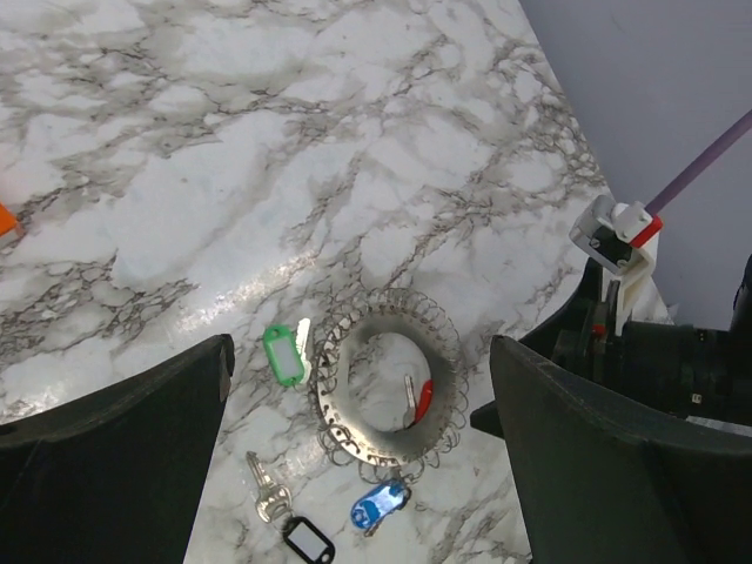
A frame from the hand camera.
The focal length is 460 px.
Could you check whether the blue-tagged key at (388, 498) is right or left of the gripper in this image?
Right.
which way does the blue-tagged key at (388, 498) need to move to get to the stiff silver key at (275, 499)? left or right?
Left.
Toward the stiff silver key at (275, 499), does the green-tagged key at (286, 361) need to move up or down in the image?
Down.
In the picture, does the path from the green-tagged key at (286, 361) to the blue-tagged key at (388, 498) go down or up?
Down.
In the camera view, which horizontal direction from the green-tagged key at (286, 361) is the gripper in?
Right.
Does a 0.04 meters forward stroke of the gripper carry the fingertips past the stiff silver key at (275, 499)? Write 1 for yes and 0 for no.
1
